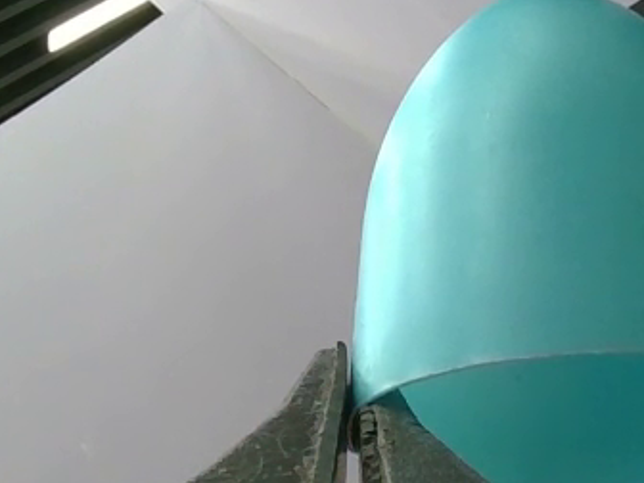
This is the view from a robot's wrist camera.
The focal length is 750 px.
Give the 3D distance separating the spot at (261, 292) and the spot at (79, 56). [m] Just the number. 2.284
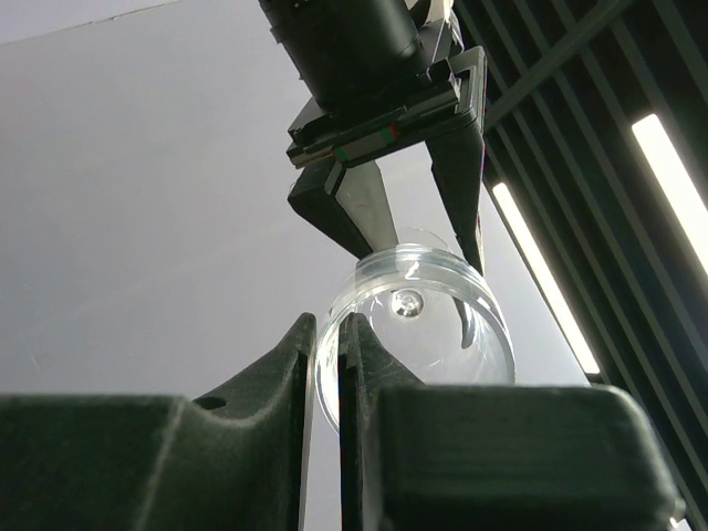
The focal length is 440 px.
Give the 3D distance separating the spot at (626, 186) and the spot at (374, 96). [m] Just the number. 1.961
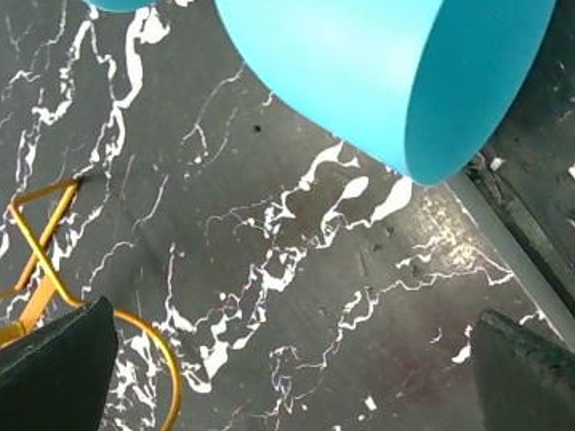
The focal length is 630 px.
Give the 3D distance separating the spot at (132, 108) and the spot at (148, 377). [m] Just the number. 0.171
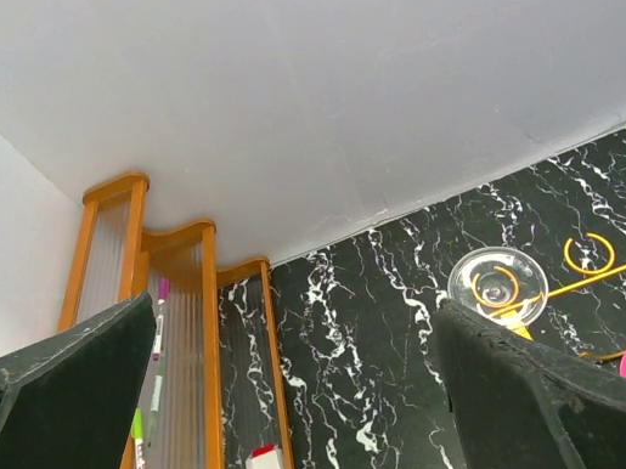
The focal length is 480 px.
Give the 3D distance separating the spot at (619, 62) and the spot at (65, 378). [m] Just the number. 0.908
